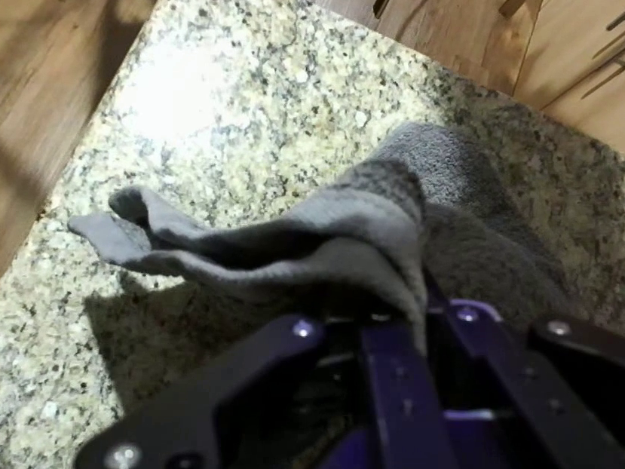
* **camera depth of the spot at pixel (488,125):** 0.45 m.
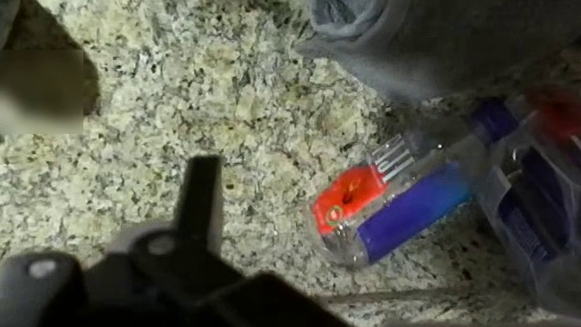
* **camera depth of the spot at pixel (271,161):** 0.54 m.
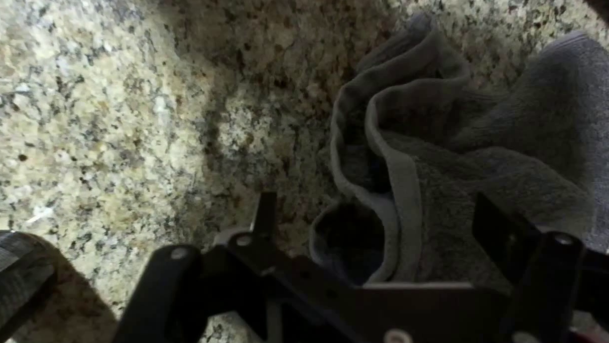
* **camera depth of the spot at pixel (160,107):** 0.27 m.
